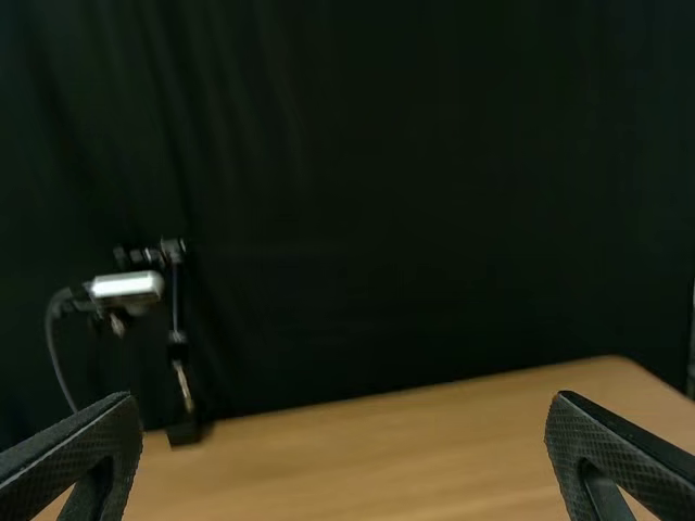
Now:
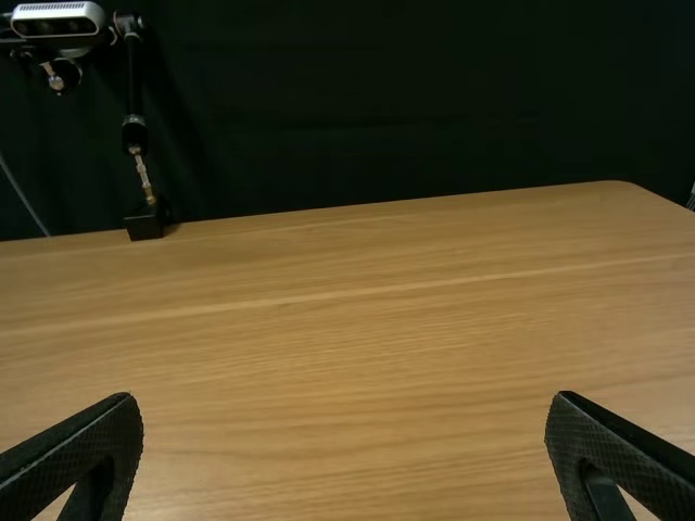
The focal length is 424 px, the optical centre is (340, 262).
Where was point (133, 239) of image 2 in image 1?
[172, 446]
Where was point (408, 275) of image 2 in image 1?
[432, 496]
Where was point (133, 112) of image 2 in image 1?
[176, 327]
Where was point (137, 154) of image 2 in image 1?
[179, 367]
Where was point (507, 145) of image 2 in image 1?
[509, 325]
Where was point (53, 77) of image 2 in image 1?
[117, 324]
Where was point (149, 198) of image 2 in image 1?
[188, 407]
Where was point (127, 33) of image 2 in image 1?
[173, 258]
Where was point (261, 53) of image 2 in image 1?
[285, 267]
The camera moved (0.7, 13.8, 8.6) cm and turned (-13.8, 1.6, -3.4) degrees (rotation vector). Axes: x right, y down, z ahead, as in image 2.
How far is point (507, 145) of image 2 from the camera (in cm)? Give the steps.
In image 1: (509, 325)
Lens distortion: small
Without the rotation = (509, 325) rotated by (13.8, -1.6, 3.4) degrees = (493, 232)
Disparity in y = 232 - 145 = 87 px
Pixels from centre = 232 - 262 = -30 px
Depth = (focal length · move down - pixels from centre · move ahead) / disparity = (424 · 13.8 - (-30) · 8.6) / 87 = (5851.2 - (-258)) / 87 = 6109.2 / 87 = 70.2 cm
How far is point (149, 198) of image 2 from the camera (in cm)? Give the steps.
In image 1: (188, 407)
Lens distortion: small
Without the rotation = (188, 407) rotated by (13.8, -1.6, 3.4) degrees = (177, 292)
Disparity in y = 292 - 198 = 94 px
Pixels from centre = 292 - 262 = 30 px
Depth = (focal length · move down - pixels from centre · move ahead) / disparity = (424 · 13.8 - 30 · 8.6) / 94 = (5851.2 - 258) / 94 = 5593.2 / 94 = 59.5 cm
